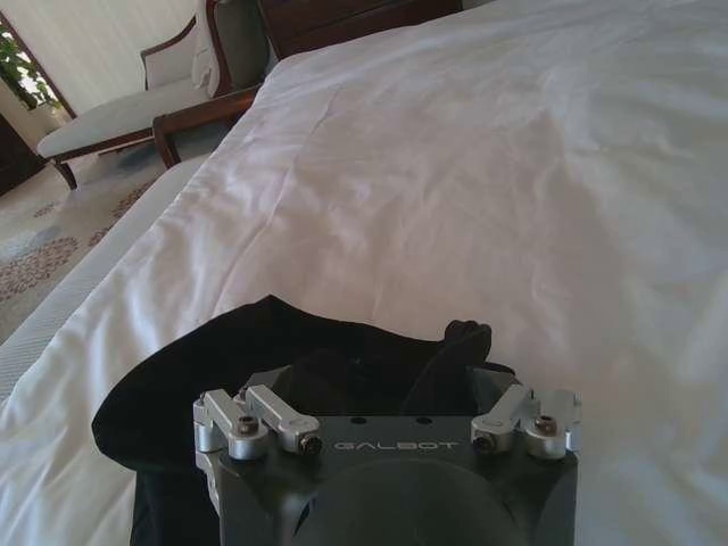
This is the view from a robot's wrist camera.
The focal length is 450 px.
Camera distance of the spot at pixel column 134, row 187 in mm? Tell me briefly.
Looks like 2968 millimetres.
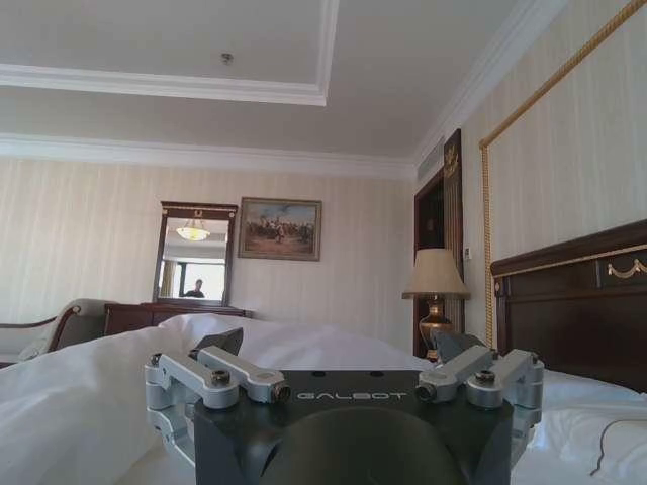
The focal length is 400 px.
Camera distance of the spot at pixel column 576, row 412 in mm? Tell me briefly.
Looks like 875 millimetres.
